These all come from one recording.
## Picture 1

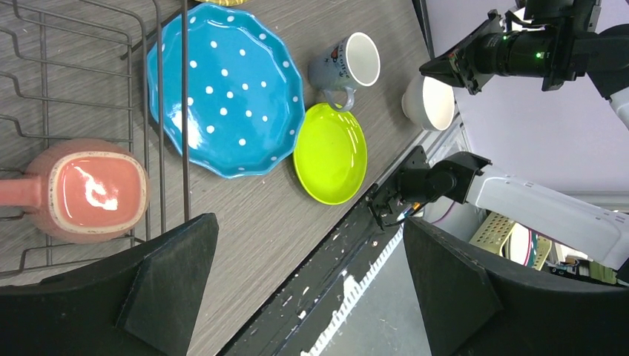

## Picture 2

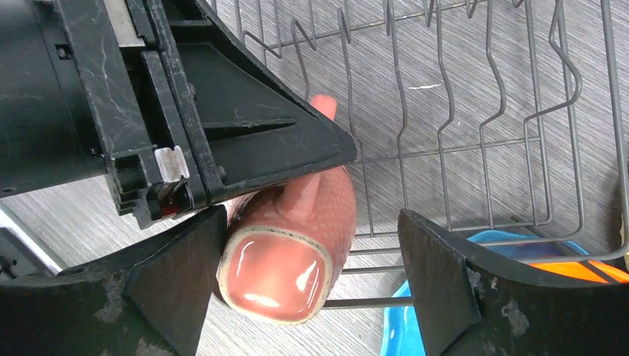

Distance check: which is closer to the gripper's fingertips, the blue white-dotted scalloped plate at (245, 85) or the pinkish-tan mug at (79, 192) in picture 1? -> the pinkish-tan mug
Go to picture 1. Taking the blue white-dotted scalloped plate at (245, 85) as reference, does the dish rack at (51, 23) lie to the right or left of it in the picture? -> left
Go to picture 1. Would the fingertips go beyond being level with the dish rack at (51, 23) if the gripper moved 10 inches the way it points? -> yes
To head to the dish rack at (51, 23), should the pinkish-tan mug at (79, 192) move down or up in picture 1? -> up
